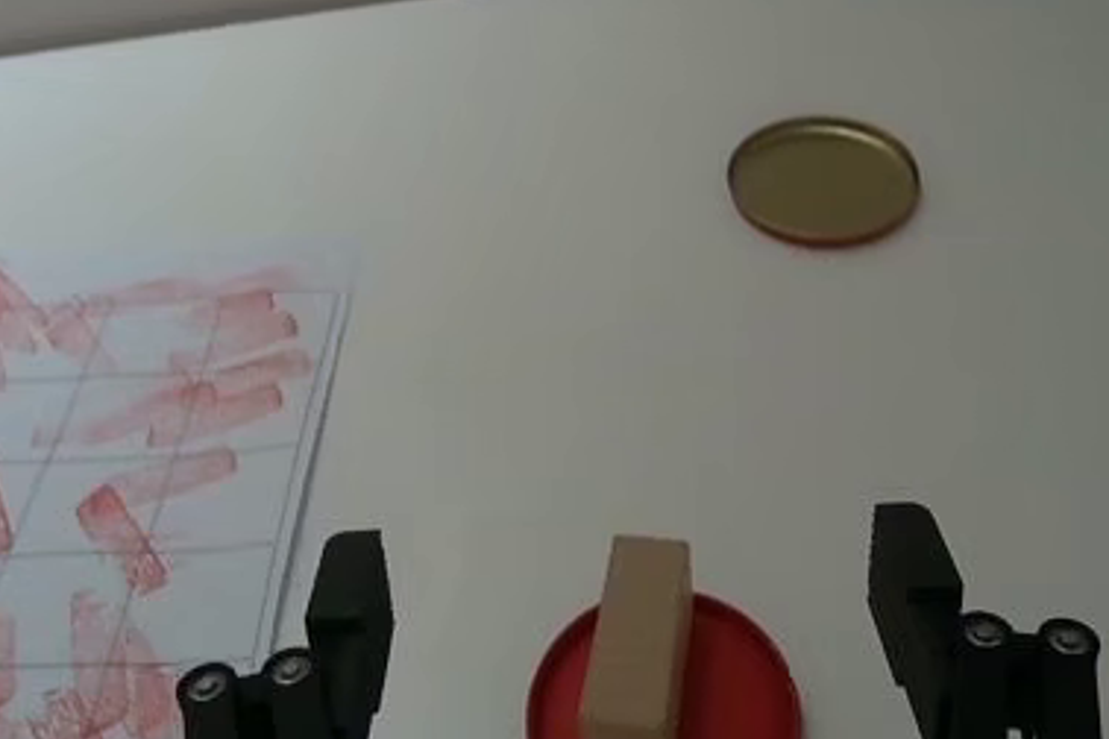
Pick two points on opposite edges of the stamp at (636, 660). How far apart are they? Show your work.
True span ~ 2.0 cm
Edge pixels: (590, 655), (684, 667)
Span in pixels = sqrt((684 - 590)**2 + (667 - 655)**2) = 95 px
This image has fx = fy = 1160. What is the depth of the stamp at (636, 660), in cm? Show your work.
Distance from the camera = focal length * true span / span in pixels = 1160 * 2.0 / 95 = 24.4 cm
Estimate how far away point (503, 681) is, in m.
0.286
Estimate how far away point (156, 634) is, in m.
0.302
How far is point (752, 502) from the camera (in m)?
0.317
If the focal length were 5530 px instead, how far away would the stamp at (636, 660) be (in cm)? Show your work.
Distance from the camera = focal length * true span / span in pixels = 5530 * 2.0 / 95 = 116.4 cm
